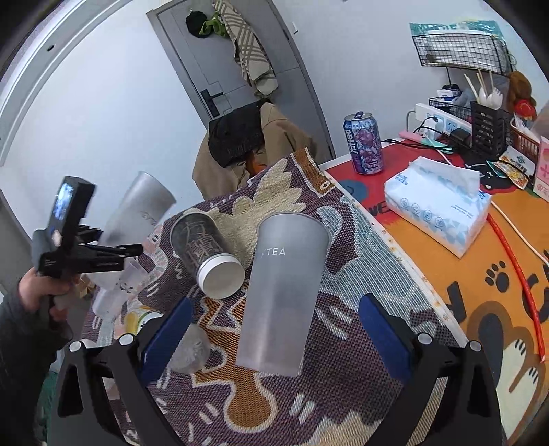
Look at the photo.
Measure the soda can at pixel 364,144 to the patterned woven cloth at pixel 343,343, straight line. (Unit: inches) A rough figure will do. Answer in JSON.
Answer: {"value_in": 13}
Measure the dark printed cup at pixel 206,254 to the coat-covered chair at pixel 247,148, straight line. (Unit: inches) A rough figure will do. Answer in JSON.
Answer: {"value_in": 27}
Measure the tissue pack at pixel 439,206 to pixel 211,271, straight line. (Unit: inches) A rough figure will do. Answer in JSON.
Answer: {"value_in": 11}
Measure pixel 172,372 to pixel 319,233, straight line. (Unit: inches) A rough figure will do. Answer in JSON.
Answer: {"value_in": 10}
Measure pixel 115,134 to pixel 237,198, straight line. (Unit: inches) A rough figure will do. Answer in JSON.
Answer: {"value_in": 63}
